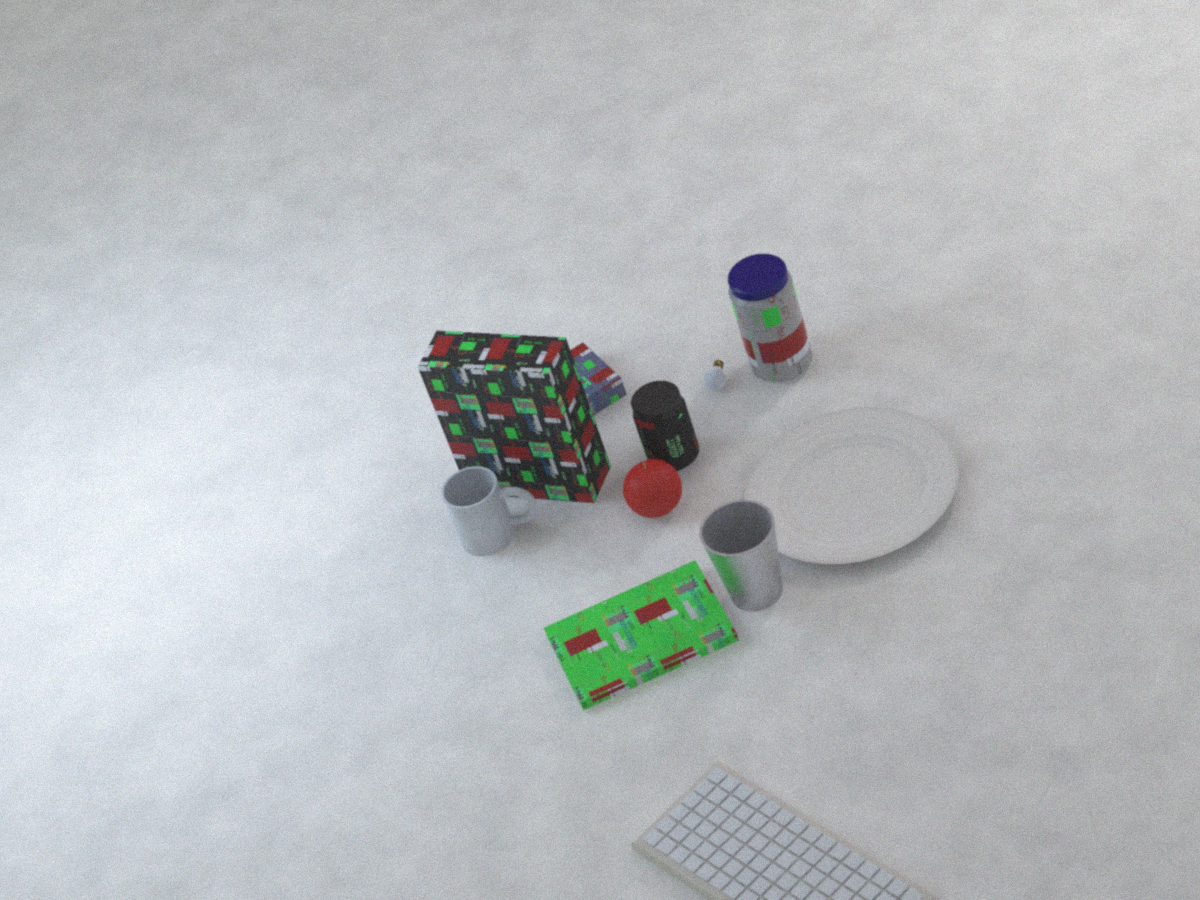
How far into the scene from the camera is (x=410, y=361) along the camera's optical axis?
3.558 meters

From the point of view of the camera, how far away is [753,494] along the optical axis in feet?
10.569

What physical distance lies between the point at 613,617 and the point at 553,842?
0.969ft

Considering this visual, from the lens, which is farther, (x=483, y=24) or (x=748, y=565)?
(x=483, y=24)

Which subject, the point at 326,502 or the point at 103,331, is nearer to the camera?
the point at 326,502

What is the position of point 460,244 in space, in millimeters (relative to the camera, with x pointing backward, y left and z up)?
(-3699, 179, 264)

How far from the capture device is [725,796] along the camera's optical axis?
292.0cm

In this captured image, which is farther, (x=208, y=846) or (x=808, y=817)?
(x=208, y=846)

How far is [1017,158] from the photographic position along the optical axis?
139.51 inches

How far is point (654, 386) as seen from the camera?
3.267 m

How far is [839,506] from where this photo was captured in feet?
10.464

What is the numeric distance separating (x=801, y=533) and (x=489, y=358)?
1.300ft

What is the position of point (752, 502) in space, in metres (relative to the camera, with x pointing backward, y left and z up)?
(-3.086, -0.163, -0.056)

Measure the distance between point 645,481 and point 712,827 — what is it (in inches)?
18.64

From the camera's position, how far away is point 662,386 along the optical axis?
326.3cm

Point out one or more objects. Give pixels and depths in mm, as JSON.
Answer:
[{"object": "bulb", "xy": [715, 376], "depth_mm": 3362}, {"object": "plate", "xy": [854, 484], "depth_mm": 3208}]

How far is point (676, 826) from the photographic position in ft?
9.554

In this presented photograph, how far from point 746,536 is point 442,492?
365 mm
